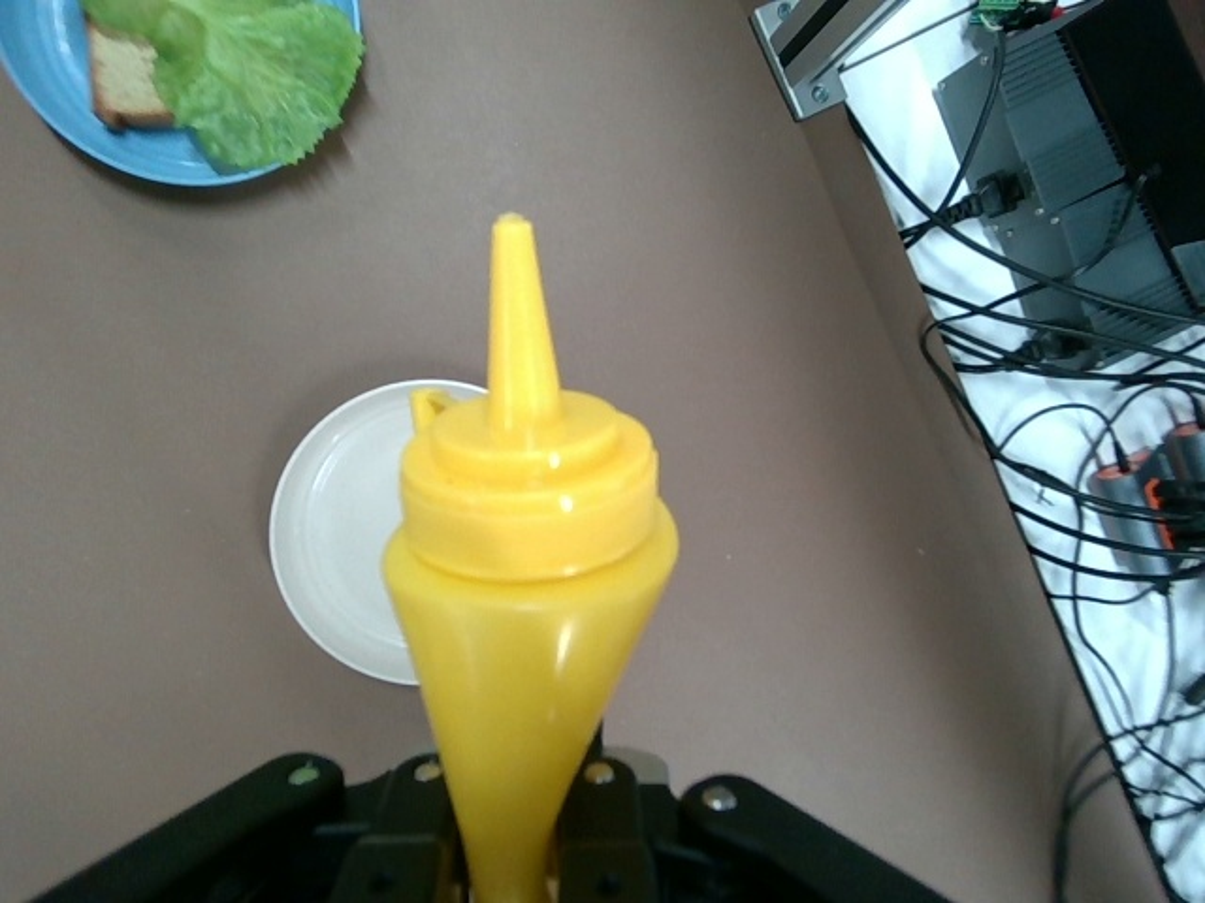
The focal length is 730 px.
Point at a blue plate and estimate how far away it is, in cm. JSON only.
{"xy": [44, 42], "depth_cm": 41.1}
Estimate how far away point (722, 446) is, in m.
0.524
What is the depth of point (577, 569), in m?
0.095
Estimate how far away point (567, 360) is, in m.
0.499
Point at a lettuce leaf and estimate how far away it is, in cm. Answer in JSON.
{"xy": [253, 74], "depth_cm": 41.2}
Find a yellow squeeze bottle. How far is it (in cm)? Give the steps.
Pixel: (530, 559)
Edge pixels: (392, 540), (662, 588)
Size in the image = √((662 - 392)² + (588 - 540)²) = 274 px
Actual size ≈ 3.8 cm
Depth = focal length × actual size / size in the image = 730 × 3.8 / 274 = 10.1 cm
